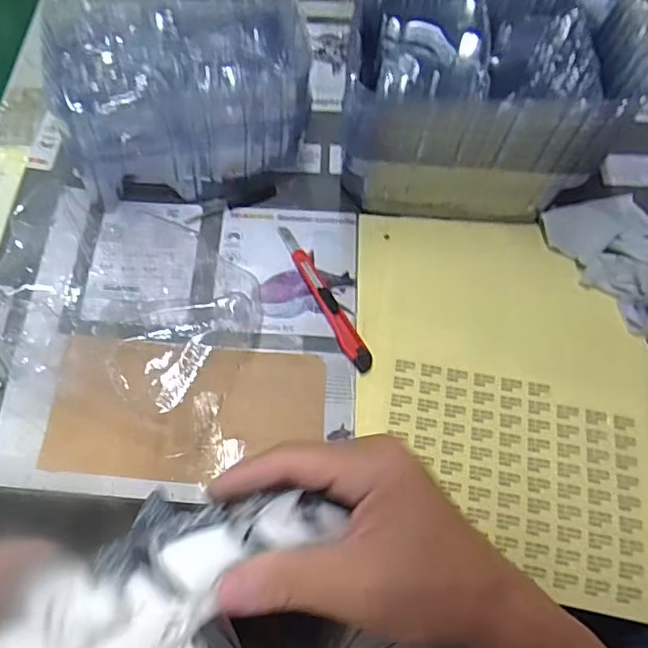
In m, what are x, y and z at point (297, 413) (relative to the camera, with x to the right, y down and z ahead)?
(-0.022, 0.069, 0.408)

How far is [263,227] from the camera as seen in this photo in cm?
49.5

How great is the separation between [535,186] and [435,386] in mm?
181

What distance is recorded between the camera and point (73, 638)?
0.182 meters

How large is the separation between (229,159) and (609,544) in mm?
404

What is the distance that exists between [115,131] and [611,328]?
0.421 metres

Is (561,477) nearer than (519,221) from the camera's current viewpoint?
Yes

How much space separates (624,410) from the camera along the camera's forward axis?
43.9cm

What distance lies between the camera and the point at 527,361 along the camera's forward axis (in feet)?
1.471

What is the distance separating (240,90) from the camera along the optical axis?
0.444m

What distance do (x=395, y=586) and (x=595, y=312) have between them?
33.5 cm

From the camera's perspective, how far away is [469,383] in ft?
1.427

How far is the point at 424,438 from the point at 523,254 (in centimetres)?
19.8

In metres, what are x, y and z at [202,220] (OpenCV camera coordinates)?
(-0.113, -0.092, 0.492)

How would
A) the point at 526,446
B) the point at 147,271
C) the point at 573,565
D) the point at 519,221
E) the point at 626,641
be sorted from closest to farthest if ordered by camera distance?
the point at 573,565
the point at 526,446
the point at 147,271
the point at 519,221
the point at 626,641

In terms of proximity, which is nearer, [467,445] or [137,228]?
[467,445]

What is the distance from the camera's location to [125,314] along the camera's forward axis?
42.9 cm

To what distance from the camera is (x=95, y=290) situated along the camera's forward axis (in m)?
0.437

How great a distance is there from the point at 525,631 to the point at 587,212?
0.365 meters

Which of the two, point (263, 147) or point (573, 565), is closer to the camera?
point (573, 565)

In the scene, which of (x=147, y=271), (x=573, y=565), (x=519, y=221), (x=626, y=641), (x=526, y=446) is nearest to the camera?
(x=573, y=565)

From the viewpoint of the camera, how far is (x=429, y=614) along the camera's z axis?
223 mm

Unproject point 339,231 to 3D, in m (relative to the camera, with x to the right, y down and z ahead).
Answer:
(0.009, -0.079, 0.498)
